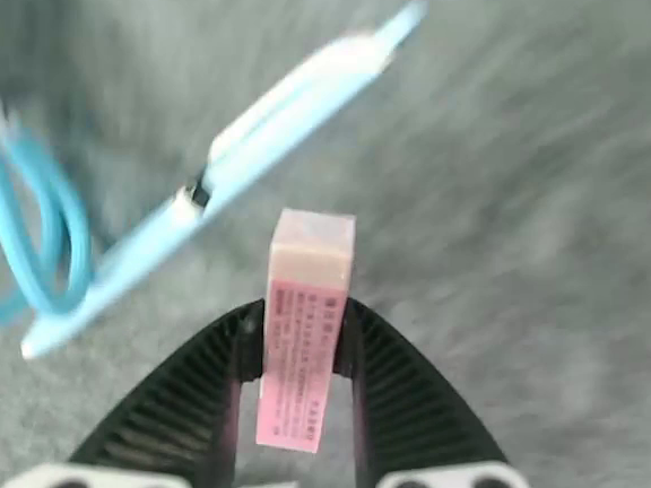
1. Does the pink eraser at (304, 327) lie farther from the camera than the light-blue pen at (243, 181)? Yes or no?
No
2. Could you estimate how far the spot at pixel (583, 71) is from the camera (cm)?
Around 13.2 cm
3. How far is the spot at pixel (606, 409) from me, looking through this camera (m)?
Around 0.174 m
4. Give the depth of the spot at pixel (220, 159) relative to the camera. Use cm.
Around 13.6 cm
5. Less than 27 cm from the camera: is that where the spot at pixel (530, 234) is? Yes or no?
Yes
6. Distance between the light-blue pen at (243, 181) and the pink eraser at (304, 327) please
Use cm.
Around 4.6 cm
